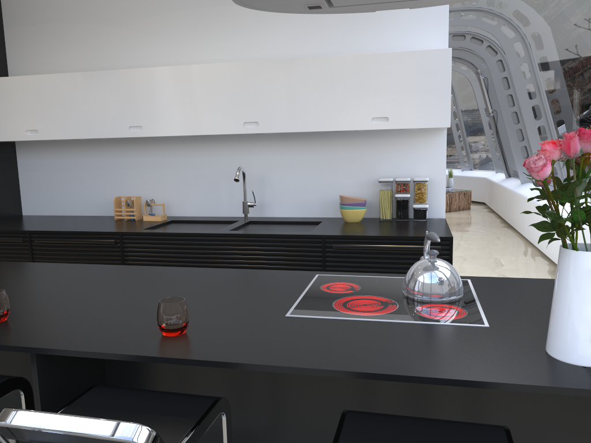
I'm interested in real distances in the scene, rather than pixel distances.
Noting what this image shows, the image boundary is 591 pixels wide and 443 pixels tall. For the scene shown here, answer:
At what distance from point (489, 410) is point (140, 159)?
3578 mm

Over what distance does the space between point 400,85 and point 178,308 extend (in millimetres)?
2510

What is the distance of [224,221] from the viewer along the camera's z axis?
4.02 meters

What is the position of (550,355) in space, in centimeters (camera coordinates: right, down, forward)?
(66, 35, 133)

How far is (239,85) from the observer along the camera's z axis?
3.72 meters

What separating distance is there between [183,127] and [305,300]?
240 centimetres

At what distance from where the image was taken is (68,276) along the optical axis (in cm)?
233

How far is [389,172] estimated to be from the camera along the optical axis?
3908mm

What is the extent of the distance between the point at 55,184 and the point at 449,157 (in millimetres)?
11048

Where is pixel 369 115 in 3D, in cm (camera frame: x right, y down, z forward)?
(51, -73, 354)

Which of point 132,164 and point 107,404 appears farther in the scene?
point 132,164

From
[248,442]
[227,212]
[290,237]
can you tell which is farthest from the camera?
[227,212]

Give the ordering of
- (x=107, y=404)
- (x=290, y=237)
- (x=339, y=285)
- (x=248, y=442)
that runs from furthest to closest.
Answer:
(x=290, y=237) > (x=339, y=285) > (x=248, y=442) > (x=107, y=404)

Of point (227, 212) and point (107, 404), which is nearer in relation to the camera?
point (107, 404)

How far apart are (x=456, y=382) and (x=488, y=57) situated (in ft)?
27.5

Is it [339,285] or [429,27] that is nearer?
[339,285]

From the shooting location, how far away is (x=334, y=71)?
3.55m

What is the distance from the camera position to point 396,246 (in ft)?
10.3

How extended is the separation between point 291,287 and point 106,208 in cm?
298

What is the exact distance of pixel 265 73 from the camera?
12.0ft

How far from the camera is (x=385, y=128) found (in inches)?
139

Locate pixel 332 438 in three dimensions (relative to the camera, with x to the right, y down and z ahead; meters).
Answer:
(0.12, 0.70, 1.66)

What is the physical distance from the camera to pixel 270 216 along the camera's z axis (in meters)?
4.17
